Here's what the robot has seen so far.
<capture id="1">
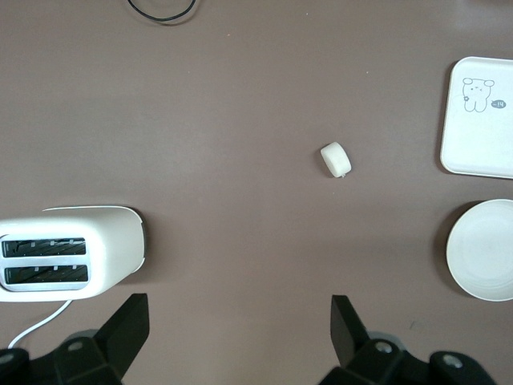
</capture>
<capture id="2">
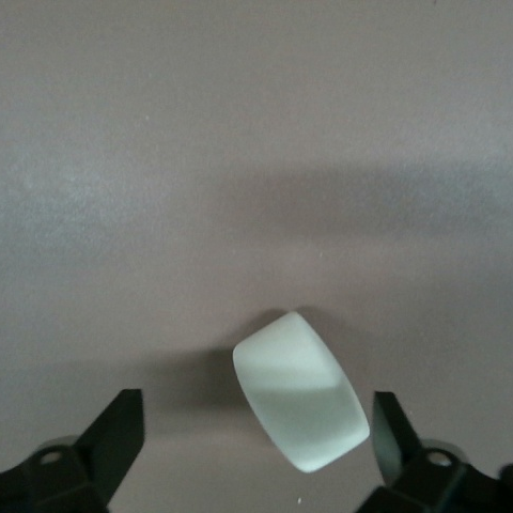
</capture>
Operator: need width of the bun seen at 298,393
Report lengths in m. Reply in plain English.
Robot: A grasp on the bun seen at 298,393 requires a jaw opening of about 0.036 m.
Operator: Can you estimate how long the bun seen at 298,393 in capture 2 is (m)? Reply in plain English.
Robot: Physically, the bun seen at 298,393 in capture 2 is about 0.056 m in length.
